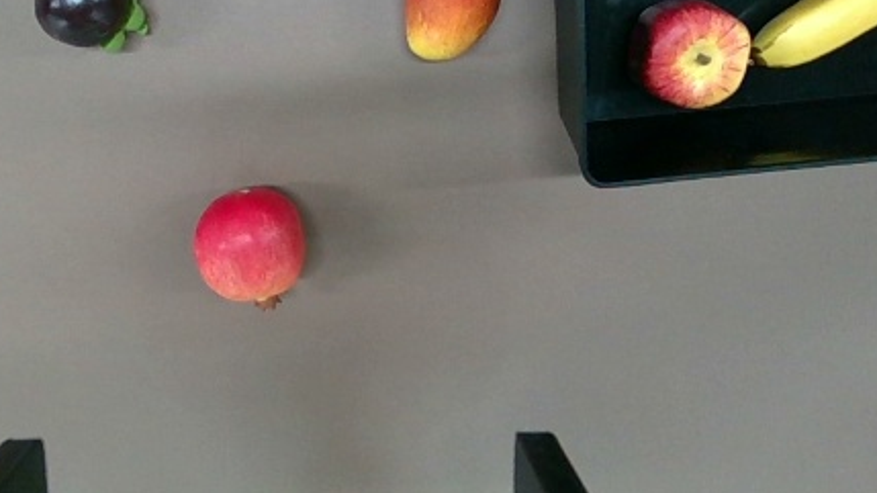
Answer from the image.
* **depth of the apple at (689, 48) (metres):** 0.476
* **the apple at (689, 48) grip opening (metres):** 0.071
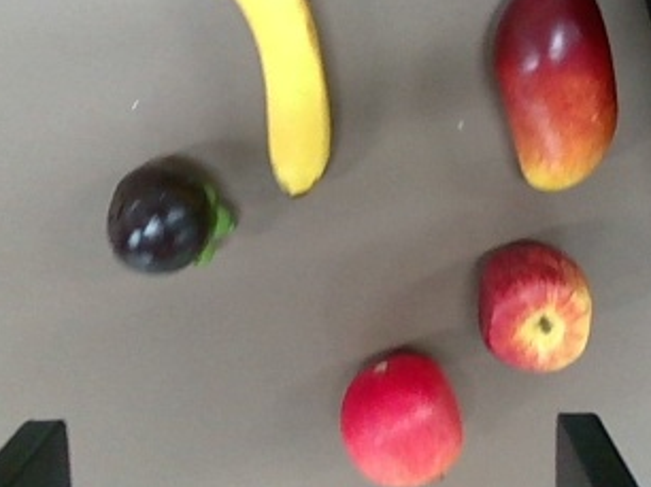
* **depth of the apple at (398, 407) (metres):** 0.491
